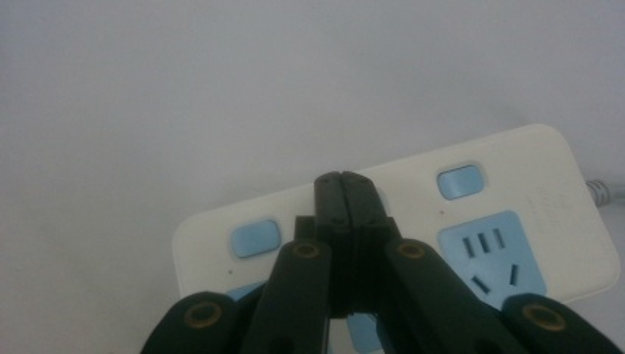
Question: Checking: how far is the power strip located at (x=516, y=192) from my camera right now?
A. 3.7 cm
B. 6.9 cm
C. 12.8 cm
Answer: C

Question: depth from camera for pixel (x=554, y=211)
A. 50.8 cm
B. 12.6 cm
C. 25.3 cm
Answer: B

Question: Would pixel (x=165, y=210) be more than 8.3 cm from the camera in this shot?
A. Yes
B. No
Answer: A

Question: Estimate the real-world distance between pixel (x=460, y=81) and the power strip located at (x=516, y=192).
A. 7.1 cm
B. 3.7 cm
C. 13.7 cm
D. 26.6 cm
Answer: A

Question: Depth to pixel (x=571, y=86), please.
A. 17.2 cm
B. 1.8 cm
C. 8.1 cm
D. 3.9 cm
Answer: A

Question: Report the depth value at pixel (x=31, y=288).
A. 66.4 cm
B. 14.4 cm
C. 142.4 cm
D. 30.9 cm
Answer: B

